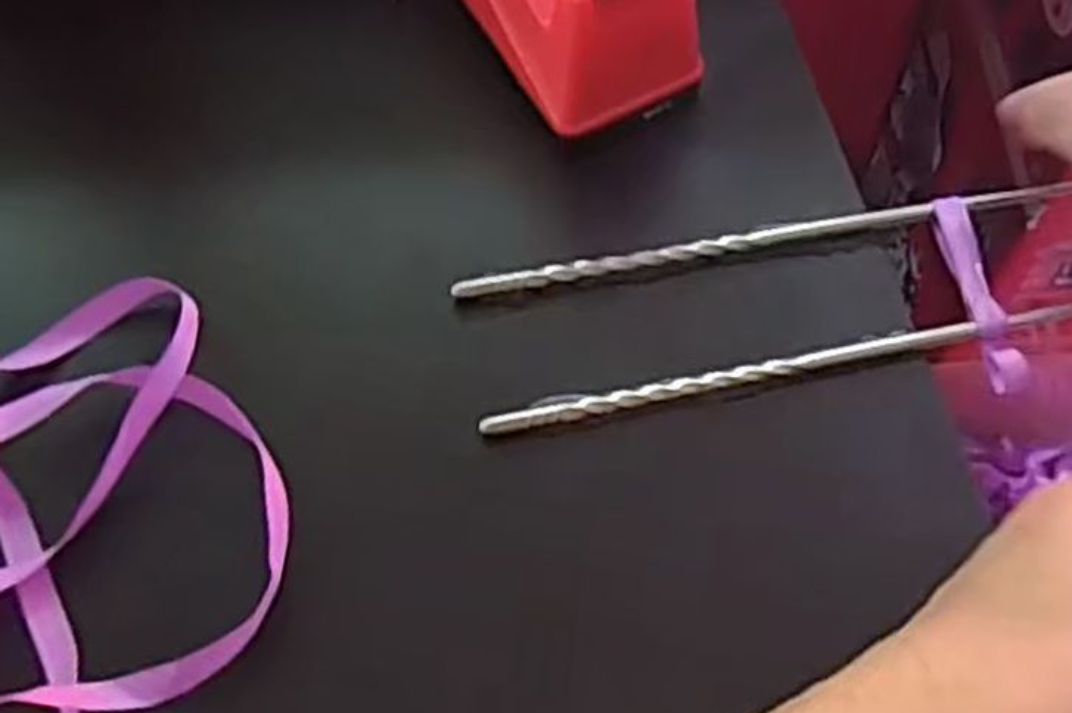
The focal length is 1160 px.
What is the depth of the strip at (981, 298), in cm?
38.5
